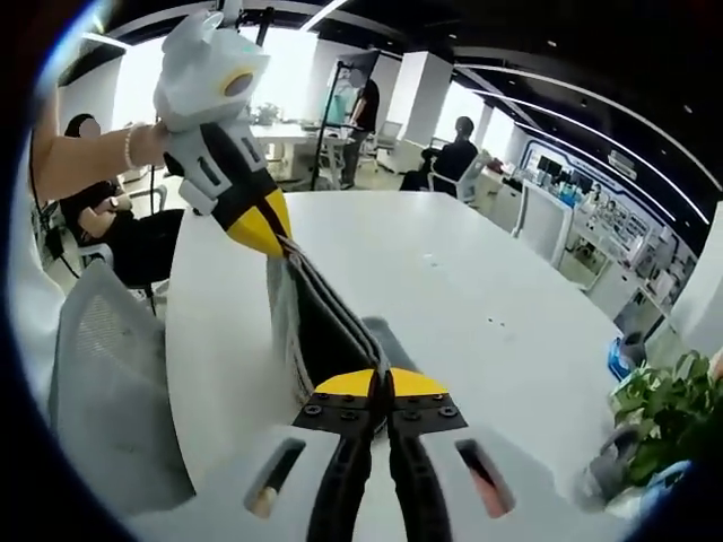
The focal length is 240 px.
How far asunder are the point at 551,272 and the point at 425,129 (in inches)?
165.82

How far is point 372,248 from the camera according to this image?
0.59m

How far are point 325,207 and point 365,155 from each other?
3829mm

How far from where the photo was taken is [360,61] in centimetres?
138.0

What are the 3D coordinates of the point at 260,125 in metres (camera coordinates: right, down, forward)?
(-1.470, -1.780, 2.457)

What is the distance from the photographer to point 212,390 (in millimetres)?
228

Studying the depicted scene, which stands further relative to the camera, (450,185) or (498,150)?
(498,150)

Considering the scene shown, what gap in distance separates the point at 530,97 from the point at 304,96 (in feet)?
14.98

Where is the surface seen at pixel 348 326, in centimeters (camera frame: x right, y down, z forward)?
(-1.6, 3.9, 14.3)

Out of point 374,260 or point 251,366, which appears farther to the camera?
point 374,260

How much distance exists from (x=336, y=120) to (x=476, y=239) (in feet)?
5.17

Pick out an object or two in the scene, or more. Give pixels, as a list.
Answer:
- mesh chair (107, 395)

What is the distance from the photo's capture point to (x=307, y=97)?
3.23 metres

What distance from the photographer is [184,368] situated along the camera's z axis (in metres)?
0.23

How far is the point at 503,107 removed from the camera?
4689 mm

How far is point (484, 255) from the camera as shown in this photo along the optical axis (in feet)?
2.31

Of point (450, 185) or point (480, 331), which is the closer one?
point (480, 331)

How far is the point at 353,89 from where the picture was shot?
1.60 m
